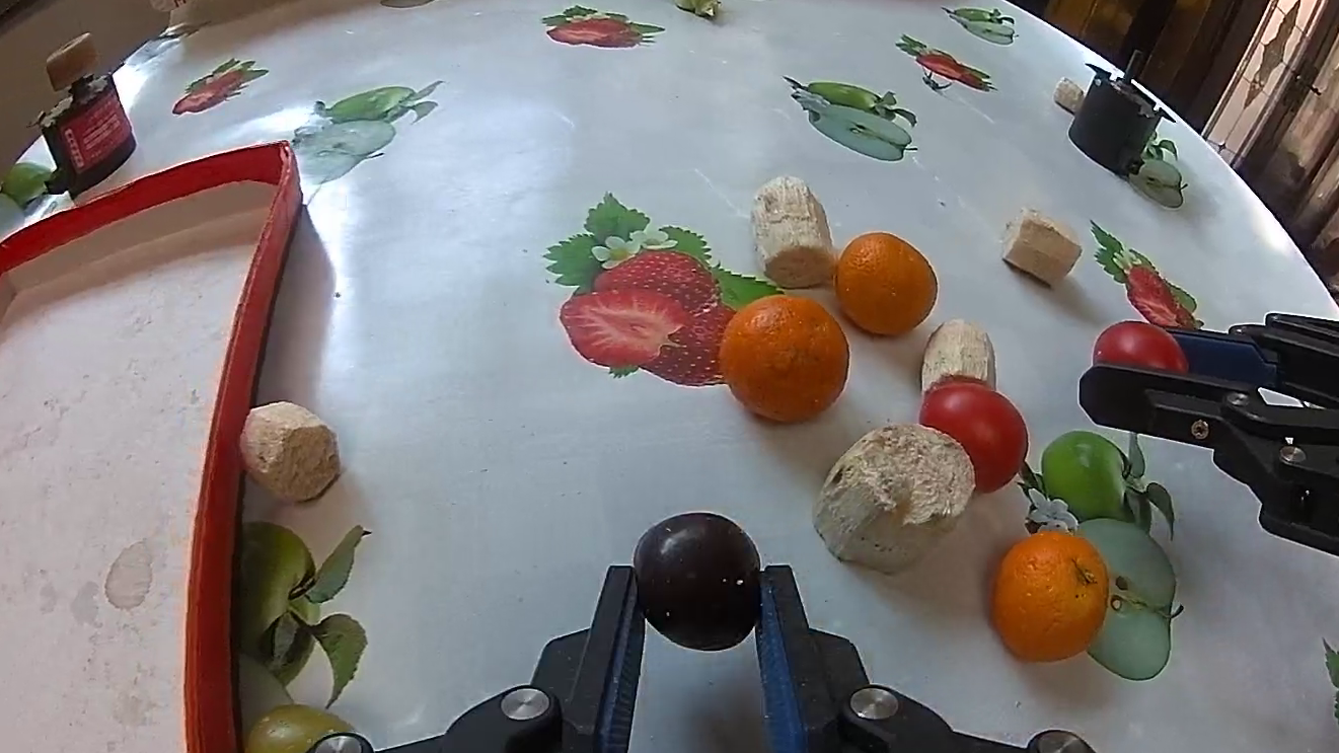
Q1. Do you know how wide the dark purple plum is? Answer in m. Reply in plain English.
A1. I'd estimate 0.023 metres.

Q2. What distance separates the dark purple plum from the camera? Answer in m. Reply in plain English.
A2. It's about 0.107 metres away.

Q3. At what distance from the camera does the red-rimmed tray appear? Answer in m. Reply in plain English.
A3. I'd estimate 0.124 metres.

